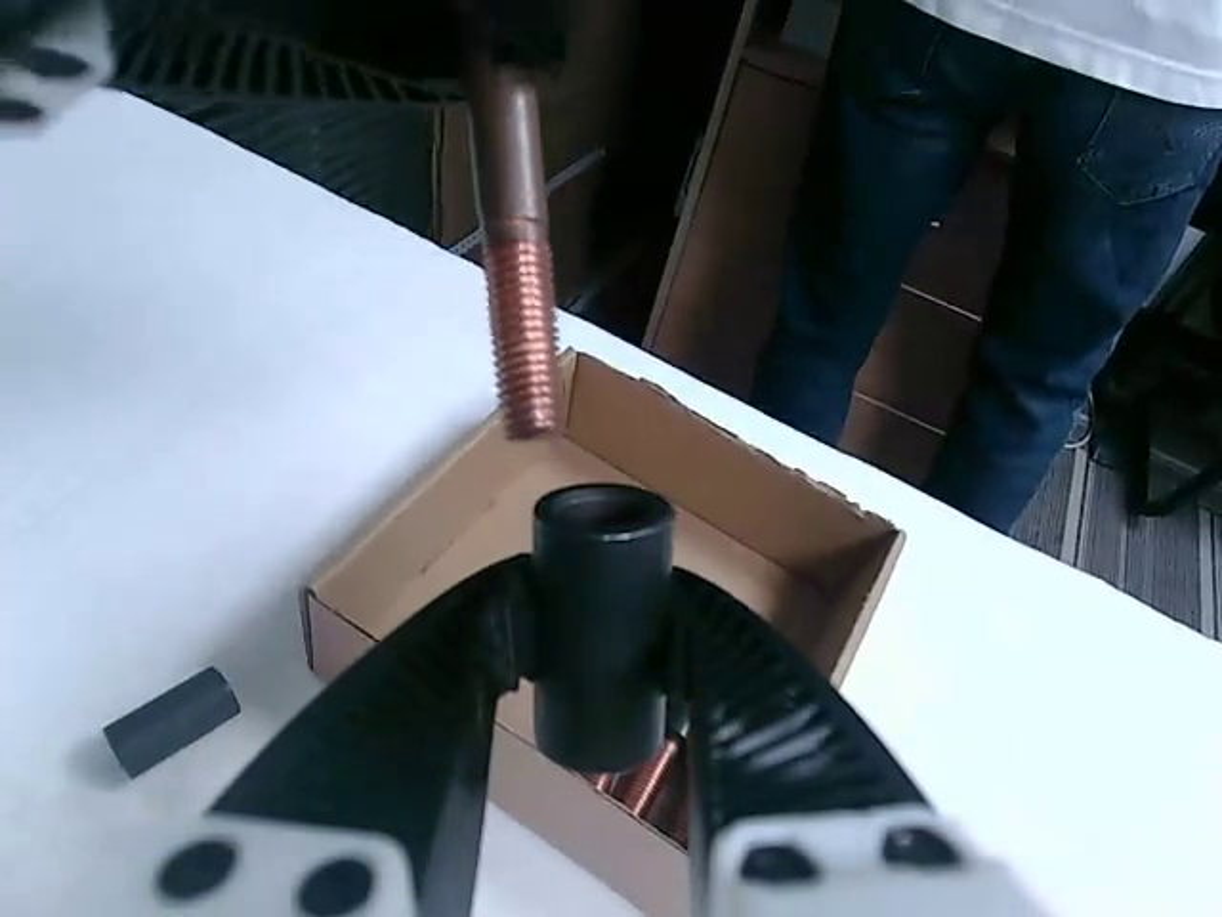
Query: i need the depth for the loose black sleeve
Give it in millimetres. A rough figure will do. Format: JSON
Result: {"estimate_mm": 261}
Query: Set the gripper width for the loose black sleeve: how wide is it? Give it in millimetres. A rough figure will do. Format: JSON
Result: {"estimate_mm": 18}
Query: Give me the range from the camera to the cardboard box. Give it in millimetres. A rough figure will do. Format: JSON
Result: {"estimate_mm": 352}
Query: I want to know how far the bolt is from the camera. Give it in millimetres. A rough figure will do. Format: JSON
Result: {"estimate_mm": 117}
